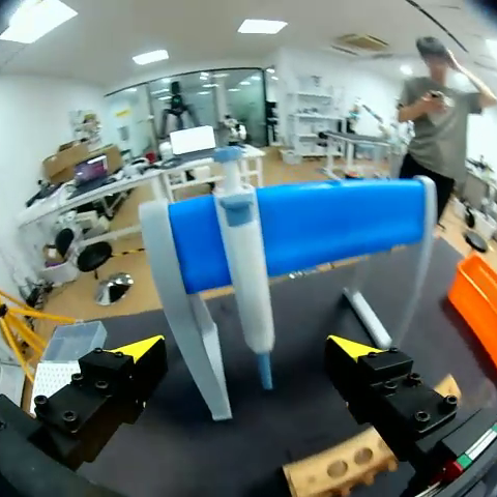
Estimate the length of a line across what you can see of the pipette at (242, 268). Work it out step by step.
Actual span ~ 2.2 cm
Edge pixels: (230, 270), (265, 265)
Span in pixels = sqrt((265 - 230)**2 + (270 - 265)**2) = 35 px
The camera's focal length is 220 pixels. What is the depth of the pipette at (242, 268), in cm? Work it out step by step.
Distance from the camera = focal length * actual span / span in pixels = 220 * 2.2 / 35 = 13.8 cm
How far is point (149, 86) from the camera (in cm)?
364.6
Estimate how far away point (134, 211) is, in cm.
272.8
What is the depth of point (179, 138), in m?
1.570
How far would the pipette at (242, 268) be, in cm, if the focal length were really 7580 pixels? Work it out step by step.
Distance from the camera = focal length * actual span / span in pixels = 7580 * 2.2 / 35 = 476.5 cm
